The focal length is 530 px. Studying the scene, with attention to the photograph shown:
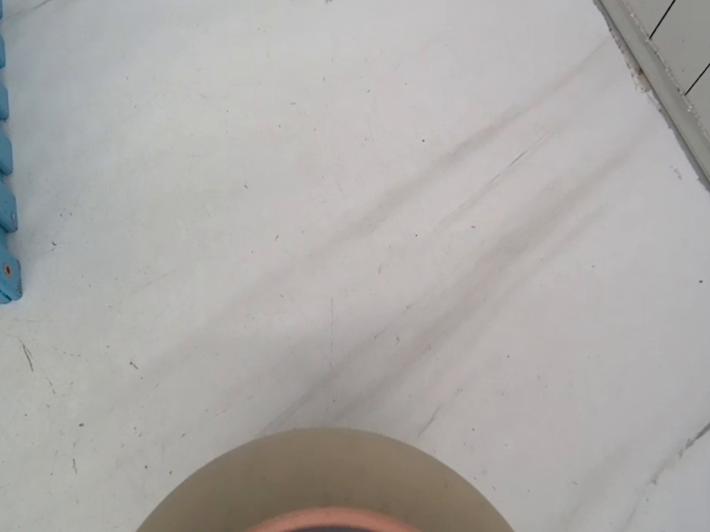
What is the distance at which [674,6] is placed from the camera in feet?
1.37

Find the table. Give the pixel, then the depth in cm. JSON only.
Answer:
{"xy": [332, 201], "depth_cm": 30.3}

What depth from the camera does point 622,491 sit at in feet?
0.79

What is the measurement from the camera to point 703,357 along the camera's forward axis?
27.4cm

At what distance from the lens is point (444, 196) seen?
12.19 inches

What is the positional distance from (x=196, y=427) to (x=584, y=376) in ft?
0.63

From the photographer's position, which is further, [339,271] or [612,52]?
[612,52]

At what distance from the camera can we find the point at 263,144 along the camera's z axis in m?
0.32

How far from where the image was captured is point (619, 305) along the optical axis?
0.935 feet

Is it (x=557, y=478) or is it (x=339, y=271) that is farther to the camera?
(x=339, y=271)

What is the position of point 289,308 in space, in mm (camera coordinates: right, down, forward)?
(-34, 22, 271)

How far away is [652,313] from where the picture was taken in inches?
11.19

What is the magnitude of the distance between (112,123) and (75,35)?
72 millimetres

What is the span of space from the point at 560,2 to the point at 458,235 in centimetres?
19.3

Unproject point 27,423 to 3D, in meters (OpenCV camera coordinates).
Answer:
(-0.154, 0.069, 0.235)

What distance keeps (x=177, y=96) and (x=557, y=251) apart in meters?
0.24

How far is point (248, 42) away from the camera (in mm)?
352

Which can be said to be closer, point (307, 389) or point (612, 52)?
point (307, 389)

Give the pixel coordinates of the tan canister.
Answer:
[318, 471]
